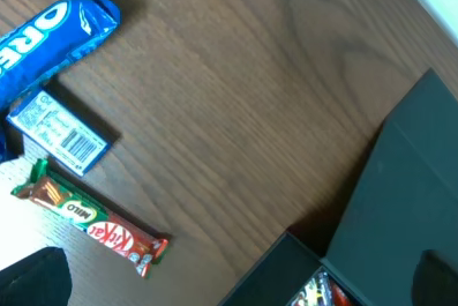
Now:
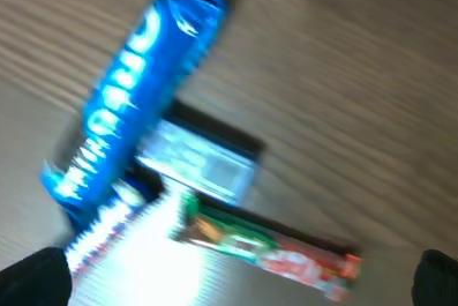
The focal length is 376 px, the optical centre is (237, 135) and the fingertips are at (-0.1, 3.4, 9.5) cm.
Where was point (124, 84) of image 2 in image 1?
[19, 50]
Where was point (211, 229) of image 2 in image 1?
[54, 191]
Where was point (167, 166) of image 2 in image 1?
[33, 130]
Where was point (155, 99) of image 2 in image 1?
[40, 71]
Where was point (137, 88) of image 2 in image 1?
[29, 55]
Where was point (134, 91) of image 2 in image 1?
[26, 58]
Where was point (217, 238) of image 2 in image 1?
[57, 200]
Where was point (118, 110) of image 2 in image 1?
[6, 68]
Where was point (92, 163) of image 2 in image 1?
out of view
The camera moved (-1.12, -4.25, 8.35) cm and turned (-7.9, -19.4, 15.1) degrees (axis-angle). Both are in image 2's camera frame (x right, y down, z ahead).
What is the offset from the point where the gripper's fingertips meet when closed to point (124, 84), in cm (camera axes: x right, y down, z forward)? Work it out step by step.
In image 1: (19, 50)
Lens distortion: small
With the camera's turn undone = (19, 50) rotated by (7.9, 19.4, -15.1) degrees = (142, 48)
Disparity in y = 48 - 84 = -36 px
Pixels from centre = 48 - 135 = -87 px
Depth = (focal length · move down - pixels from centre · move ahead) / disparity = (376 · (-4.25) - (-87) · 8.35) / (-36) = (-1598 - (-726.45)) / (-36) = -871.55 / (-36) = 24.2 cm
Right of the camera = (x - centre x) · depth / focal length = (124 - 237) · 24.2 / 376 = -7.3 cm
Down from the camera = (y - centre y) · depth / focal length = (84 - 135) · 24.2 / 376 = -3.3 cm
From the fingertips = (right, down, depth) - fingertips = (-7.3, -3.3, 24.2) - (-0.1, 3.4, 9.5) = (-7.2, -6.7, 14.7) cm
Would the fingertips close on that exact spot? no
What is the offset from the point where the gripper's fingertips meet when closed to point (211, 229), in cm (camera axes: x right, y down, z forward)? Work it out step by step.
In image 1: (54, 191)
Lens distortion: small
With the camera's turn undone = (54, 191) rotated by (7.9, 19.4, -15.1) degrees = (206, 161)
Disparity in y = 161 - 229 = -68 px
Pixels from centre = 161 - 135 = 26 px
Depth = (focal length · move down - pixels from centre · move ahead) / disparity = (376 · (-4.25) - 26 · 8.35) / (-68) = (-1598 - 217.1) / (-68) = -1815.1 / (-68) = 26.7 cm
Right of the camera = (x - centre x) · depth / focal length = (211 - 237) · 26.7 / 376 = -1.8 cm
Down from the camera = (y - centre y) · depth / focal length = (229 - 135) · 26.7 / 376 = 6.7 cm
From the fingertips = (right, down, depth) - fingertips = (-1.8, 6.7, 26.7) - (-0.1, 3.4, 9.5) = (-1.7, 3.3, 17.2) cm
Would the fingertips close on that exact spot? no
